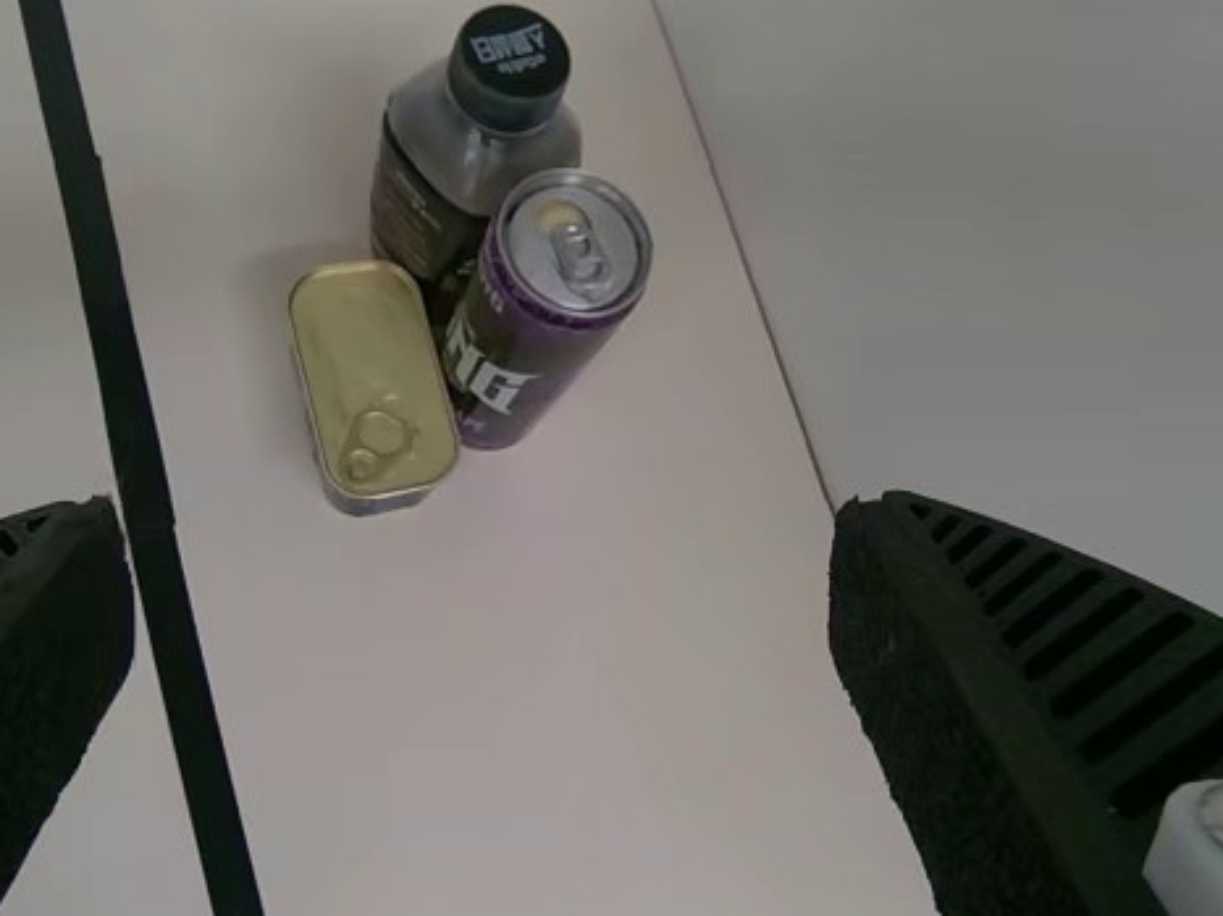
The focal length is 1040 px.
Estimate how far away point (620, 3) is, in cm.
57.1
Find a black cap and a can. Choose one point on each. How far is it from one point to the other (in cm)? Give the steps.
Black cap: pixel (510, 64), depth ~ 34.2 cm
Can: pixel (568, 248), depth ~ 34.5 cm
Difference across the image ~ 6.4 cm
Depth difference = 34.5 - 34.2 = 0.3 cm
Total distance = sqrt(difference across the image**2 + depth difference**2) = sqrt(6.4**2 + 0.3**2) = 6.4 cm
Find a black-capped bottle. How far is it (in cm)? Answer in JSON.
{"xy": [476, 124], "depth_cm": 35.6}
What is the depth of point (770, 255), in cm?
52.6
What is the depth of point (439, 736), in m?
0.434
